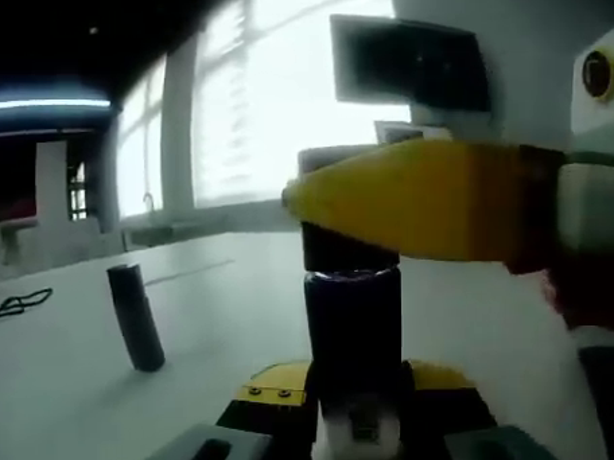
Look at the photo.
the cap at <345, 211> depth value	6.2 cm
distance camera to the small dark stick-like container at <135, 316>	17.4 cm
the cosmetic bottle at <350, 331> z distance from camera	8.7 cm
